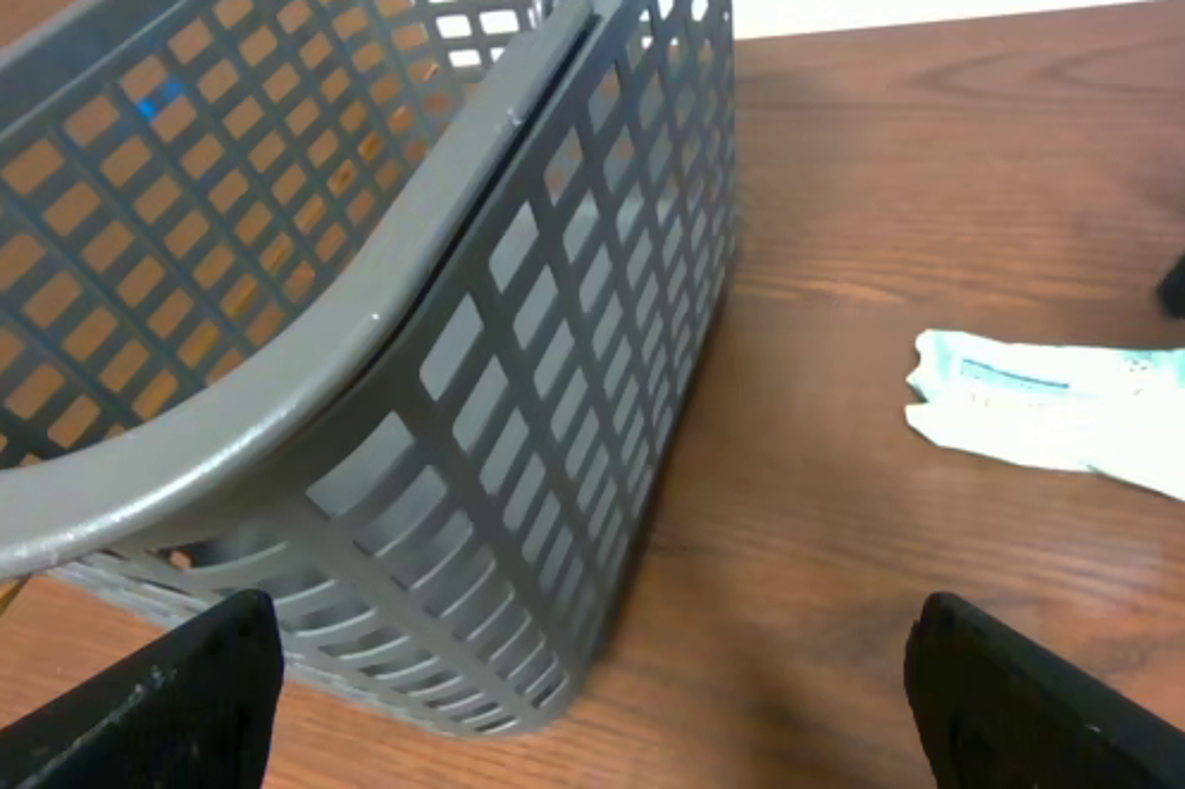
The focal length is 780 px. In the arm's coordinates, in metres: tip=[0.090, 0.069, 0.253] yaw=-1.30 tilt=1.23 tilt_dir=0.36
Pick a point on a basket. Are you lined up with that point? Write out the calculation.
Basket: pixel (277, 251)
Going straight down, the gripper lands: below the picture
Gap right in the picture: about -0.230 m
Gap up in the picture: about 0.324 m
Picture right, in the arm's axes = (cos(yaw), sin(yaw)) = (cos(-1.30), sin(-1.30)) = (0.267, -0.964)
Picture up, in the arm's axes = (-sin(yaw), cos(yaw)) = (0.964, 0.267)
Move = gap right * picture right + gap up * picture up = -0.230 * (0.267, -0.964) + 0.324 * (0.964, 0.267) = (0.251, 0.308) m
Target = tip + move = (0.090, 0.069) + (0.251, 0.308) = (0.341, 0.377) m
Length of the move = sqrt(0.251^2 + 0.308^2) = 0.397 m
Lined up (within 0.02 m)? 0.397 >= 0.02, so no
